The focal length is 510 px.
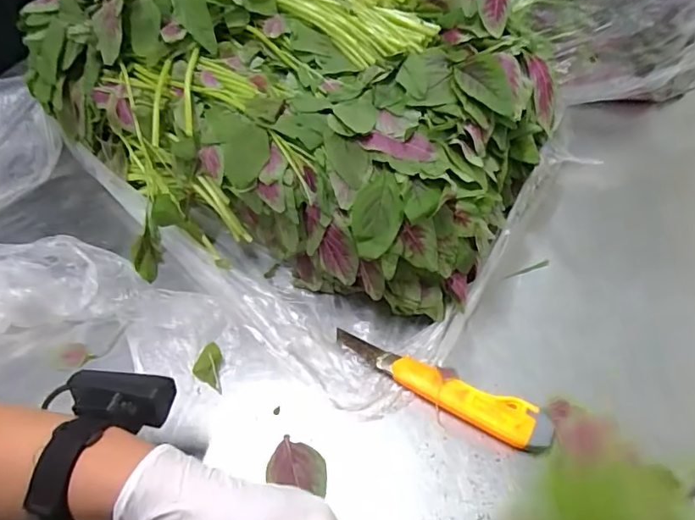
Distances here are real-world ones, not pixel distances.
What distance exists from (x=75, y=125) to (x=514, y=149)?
51.2cm

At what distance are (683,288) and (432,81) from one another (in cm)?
35.3

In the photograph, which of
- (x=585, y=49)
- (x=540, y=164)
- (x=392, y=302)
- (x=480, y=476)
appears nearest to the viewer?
(x=480, y=476)

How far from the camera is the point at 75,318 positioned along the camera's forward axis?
513 millimetres

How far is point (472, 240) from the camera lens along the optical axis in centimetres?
48.8

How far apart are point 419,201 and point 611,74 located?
49.1cm

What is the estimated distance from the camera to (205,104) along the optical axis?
52.4 centimetres

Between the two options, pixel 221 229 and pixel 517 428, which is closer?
pixel 517 428

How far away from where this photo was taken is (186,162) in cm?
52.1

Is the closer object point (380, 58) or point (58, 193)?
point (380, 58)

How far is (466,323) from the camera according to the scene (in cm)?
49.9

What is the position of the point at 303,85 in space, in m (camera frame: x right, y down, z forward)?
(-0.047, -0.186, 0.534)

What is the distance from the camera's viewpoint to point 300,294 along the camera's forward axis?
0.536m

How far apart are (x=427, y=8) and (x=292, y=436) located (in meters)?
0.504

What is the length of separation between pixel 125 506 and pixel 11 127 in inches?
25.48

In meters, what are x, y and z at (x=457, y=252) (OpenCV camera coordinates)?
(0.102, -0.007, 0.468)

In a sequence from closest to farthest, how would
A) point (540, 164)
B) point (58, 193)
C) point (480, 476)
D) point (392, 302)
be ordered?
point (480, 476), point (392, 302), point (540, 164), point (58, 193)

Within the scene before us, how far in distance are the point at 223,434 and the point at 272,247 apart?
204 millimetres

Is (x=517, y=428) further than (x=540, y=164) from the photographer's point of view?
No

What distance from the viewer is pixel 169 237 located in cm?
55.9

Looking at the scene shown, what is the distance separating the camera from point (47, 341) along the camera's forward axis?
50.6 centimetres

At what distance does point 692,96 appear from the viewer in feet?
2.541

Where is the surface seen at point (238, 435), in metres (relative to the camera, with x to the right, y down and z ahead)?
(-0.094, 0.152, 0.441)
